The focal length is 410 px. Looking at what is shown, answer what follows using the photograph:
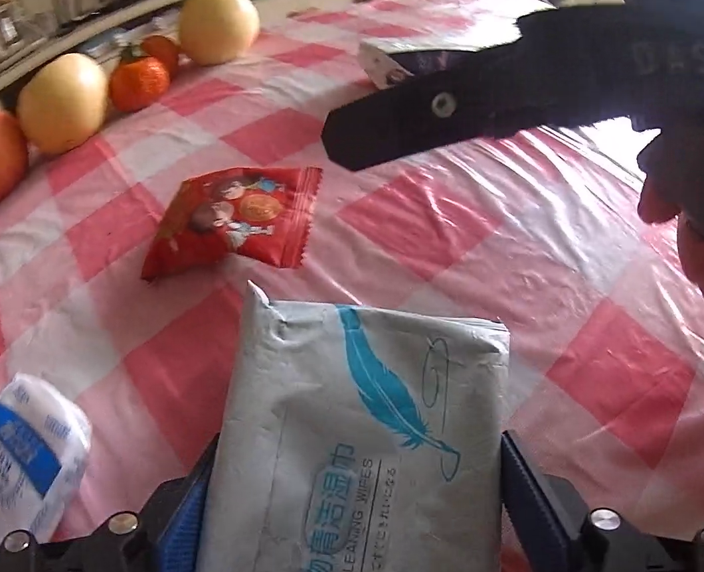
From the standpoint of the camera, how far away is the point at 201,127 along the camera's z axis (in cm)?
25.2

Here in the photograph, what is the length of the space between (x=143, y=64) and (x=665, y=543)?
402 mm

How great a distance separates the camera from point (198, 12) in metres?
0.295

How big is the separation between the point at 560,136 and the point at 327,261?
0.190 meters

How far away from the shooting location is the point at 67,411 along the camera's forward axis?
0.107 metres

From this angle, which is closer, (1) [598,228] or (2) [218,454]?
(2) [218,454]

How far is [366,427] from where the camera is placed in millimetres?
99

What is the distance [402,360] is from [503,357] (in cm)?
3.1

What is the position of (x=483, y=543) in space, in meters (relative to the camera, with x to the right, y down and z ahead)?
(0.032, 0.061, 0.080)

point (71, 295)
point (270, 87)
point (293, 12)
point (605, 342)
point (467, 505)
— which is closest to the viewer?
point (467, 505)

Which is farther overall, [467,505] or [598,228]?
[598,228]

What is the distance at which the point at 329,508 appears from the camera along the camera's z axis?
8.6 cm

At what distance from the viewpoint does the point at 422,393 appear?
10.5 cm

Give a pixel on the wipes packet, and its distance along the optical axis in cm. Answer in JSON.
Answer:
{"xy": [359, 492], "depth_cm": 8.9}

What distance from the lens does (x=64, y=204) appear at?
0.213 metres

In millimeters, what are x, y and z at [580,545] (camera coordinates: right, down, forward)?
(45, 50, 59)

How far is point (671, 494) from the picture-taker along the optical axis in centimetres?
9.6

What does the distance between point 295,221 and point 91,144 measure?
0.231 meters
